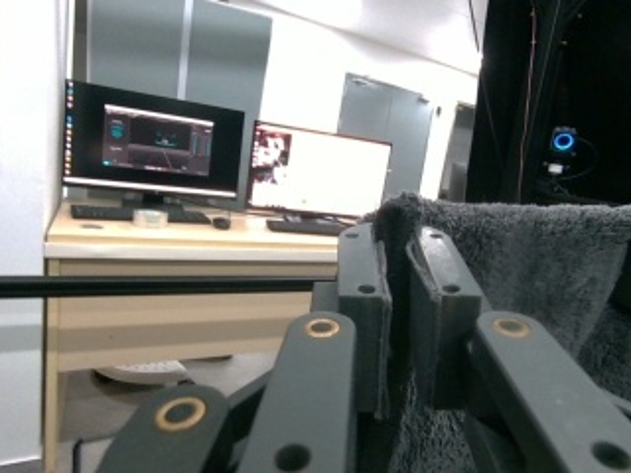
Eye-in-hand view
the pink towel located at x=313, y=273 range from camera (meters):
not in this picture
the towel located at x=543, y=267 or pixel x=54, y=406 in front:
towel located at x=543, y=267
